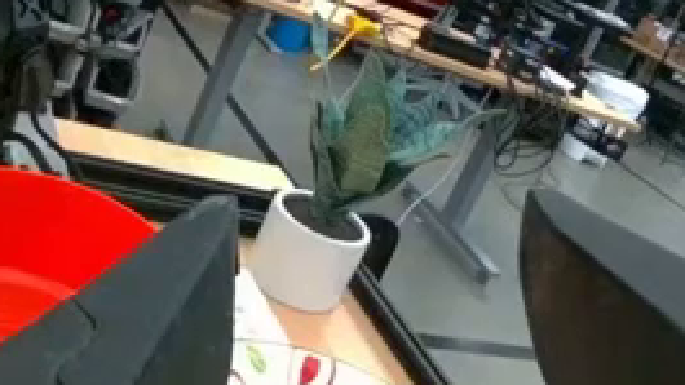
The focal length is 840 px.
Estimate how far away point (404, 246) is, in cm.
315.1
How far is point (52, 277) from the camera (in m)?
0.363
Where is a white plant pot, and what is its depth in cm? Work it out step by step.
Location: (301, 267)
Endpoints: (260, 231), (354, 276)
Apparent span = √((354 - 260)² + (276 - 231)²) = 104 px
Actual span ≈ 9.2 cm
Depth = focal length · actual span / apparent span = 840 · 9.2 / 104 = 74.3 cm
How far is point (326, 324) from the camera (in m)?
0.731
